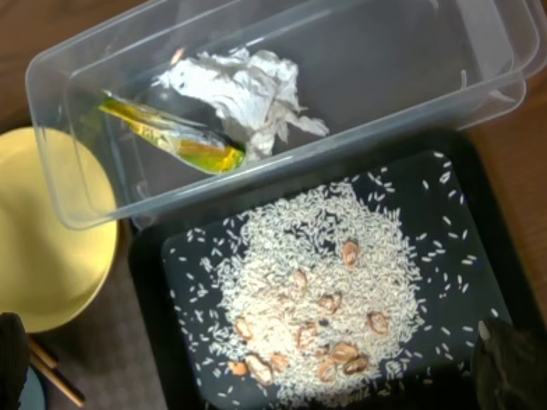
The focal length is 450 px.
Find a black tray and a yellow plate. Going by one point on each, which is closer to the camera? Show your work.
Black tray: pixel (408, 162), depth ≈ 34.8 cm
Yellow plate: pixel (30, 264), depth ≈ 42.7 cm
Compare the depths: 34.8 < 42.7
Answer: black tray
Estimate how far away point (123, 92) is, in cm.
39.7
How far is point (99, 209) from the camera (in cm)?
34.4
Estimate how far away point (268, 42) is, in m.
0.385
